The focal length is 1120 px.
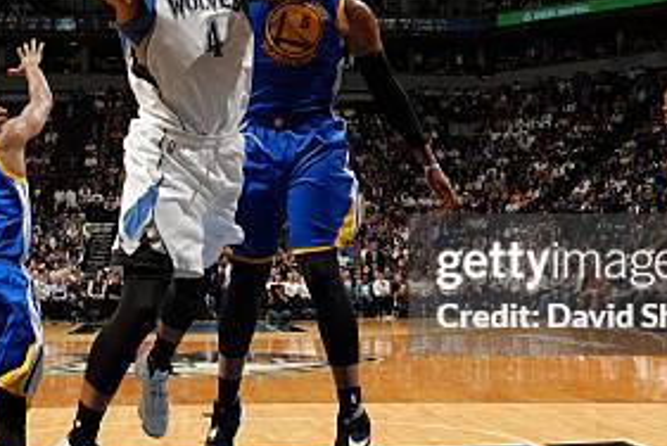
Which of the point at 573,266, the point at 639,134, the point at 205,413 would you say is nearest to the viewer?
the point at 205,413

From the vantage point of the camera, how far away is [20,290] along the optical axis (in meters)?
4.65

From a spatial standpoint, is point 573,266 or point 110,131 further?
point 110,131

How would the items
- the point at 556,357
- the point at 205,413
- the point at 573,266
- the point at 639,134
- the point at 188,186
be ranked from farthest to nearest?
the point at 639,134, the point at 573,266, the point at 556,357, the point at 205,413, the point at 188,186

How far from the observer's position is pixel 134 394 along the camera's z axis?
461 inches

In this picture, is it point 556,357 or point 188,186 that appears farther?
point 556,357

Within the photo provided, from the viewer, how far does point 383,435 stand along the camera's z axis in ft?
27.3

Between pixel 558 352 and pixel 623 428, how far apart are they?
7.47 meters

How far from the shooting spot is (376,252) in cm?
2612

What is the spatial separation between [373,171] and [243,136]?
1031 inches

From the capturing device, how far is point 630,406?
9.99m

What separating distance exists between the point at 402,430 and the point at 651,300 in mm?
10376

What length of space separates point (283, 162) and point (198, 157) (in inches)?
25.2

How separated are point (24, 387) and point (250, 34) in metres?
1.71

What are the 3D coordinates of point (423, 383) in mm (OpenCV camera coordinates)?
(938, 1669, 11993)

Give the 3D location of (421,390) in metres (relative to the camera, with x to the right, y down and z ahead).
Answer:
(0.86, 1.65, 11.34)

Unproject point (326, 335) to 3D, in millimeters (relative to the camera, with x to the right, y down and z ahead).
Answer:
(-34, 489, 4951)

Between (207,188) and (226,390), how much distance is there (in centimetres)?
111

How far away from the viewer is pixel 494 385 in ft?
38.7

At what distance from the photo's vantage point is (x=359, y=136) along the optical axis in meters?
32.6

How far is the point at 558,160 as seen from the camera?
30940 mm

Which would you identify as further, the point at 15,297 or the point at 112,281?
the point at 112,281

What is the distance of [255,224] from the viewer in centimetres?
497
